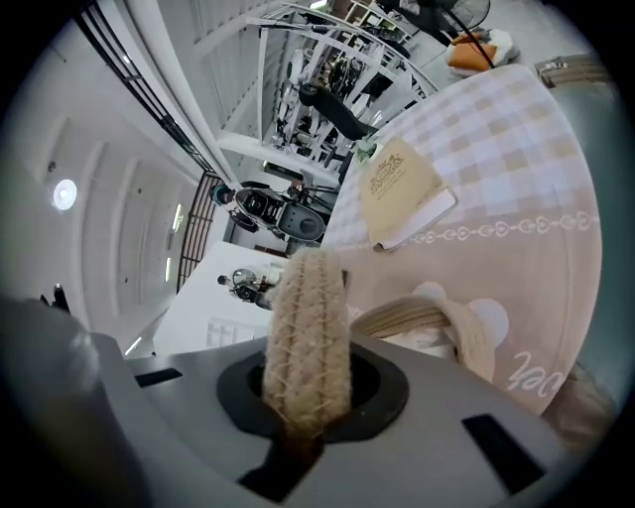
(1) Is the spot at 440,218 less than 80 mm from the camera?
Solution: Nope.
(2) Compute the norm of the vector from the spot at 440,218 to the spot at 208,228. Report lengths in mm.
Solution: Around 5279 mm, point to point.
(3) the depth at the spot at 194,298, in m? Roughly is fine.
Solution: The spot at 194,298 sits about 2.82 m away.
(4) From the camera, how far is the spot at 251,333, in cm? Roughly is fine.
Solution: Estimated at 325 cm.
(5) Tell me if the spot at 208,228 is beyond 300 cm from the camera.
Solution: Yep.
